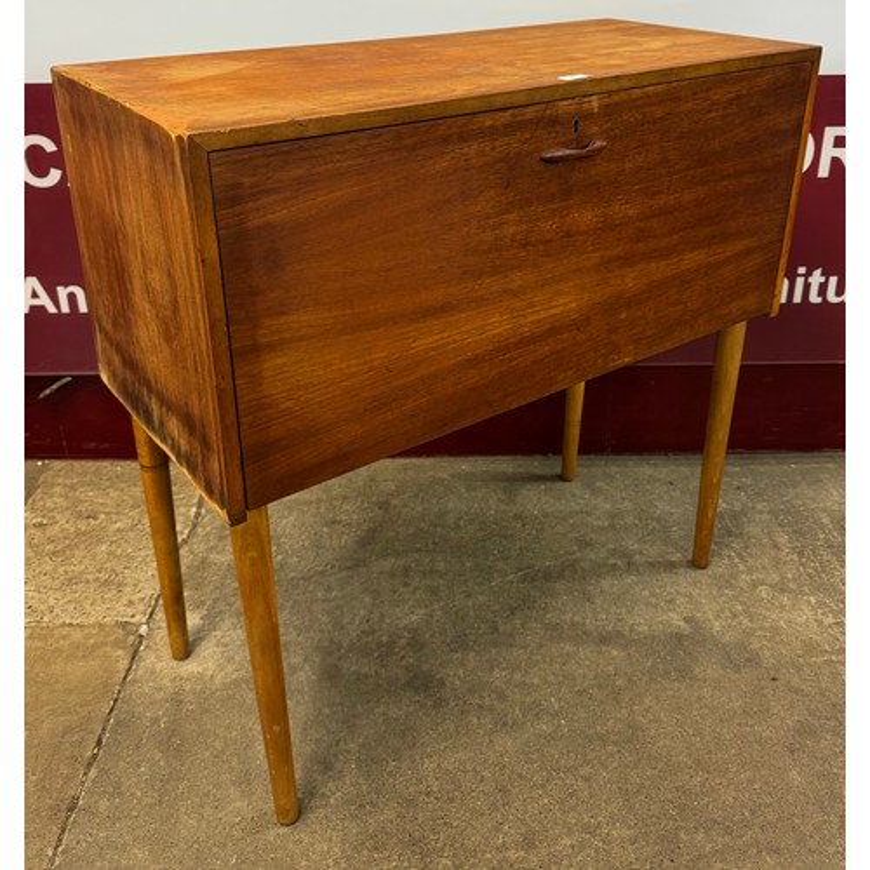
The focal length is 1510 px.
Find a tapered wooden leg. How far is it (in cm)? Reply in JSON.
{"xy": [265, 655], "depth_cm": 197.6}
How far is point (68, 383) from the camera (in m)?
2.900
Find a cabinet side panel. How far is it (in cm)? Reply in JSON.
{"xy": [145, 281], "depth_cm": 183.9}
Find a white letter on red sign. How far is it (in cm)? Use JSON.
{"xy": [46, 148], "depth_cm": 267.6}
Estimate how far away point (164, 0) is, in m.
2.579
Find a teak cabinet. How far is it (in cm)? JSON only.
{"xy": [416, 249], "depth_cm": 181.6}
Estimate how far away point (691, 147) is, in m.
2.036
